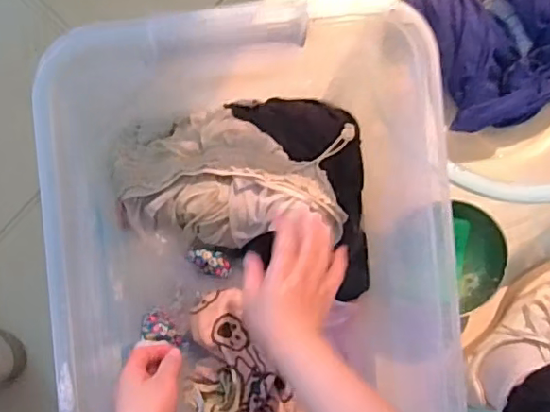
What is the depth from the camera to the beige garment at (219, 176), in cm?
62.0
